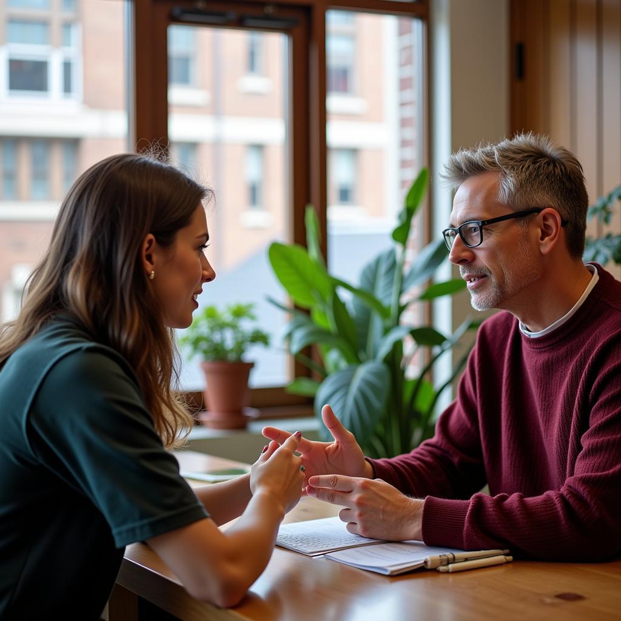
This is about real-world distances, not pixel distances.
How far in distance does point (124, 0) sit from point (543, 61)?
1.79 metres

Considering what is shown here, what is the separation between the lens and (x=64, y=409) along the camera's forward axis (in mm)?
1174

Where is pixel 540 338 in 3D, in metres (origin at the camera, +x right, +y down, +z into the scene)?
(0.48, 0.06, 1.82)

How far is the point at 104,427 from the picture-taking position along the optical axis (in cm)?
116

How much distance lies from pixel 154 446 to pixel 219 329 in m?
2.27

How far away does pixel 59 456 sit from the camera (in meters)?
1.20

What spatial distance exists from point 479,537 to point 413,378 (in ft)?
8.50

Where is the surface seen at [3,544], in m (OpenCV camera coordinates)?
(-0.44, 0.34, 1.25)

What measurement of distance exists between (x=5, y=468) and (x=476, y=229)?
1.07m

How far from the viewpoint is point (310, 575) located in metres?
1.37

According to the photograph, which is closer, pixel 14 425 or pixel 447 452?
pixel 14 425

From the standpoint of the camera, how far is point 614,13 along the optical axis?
11.0 ft

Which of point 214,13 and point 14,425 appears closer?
point 14,425

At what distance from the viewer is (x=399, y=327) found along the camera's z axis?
314cm

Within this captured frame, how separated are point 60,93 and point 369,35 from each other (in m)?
1.41

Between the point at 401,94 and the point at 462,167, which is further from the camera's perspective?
the point at 401,94

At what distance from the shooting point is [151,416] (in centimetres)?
138

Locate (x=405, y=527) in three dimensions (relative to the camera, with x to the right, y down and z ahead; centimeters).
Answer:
(17, 38, 154)

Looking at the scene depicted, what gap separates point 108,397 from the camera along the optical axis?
118 centimetres

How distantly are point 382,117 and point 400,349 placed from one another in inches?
49.3

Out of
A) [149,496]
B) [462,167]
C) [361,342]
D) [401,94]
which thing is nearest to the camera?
[149,496]

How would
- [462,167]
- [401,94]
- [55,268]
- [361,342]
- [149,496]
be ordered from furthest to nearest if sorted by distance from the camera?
[401,94] → [361,342] → [462,167] → [55,268] → [149,496]

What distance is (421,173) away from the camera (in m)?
3.31
